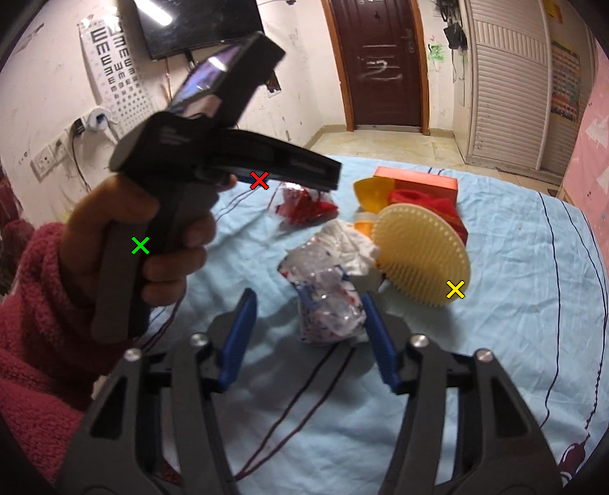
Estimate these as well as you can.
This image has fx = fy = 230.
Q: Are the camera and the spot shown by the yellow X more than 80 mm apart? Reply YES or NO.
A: YES.
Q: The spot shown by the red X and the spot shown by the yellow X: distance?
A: Approx. 221 mm.
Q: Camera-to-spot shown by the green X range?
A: Approx. 105 mm.
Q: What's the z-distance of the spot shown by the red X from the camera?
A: Approx. 255 mm.
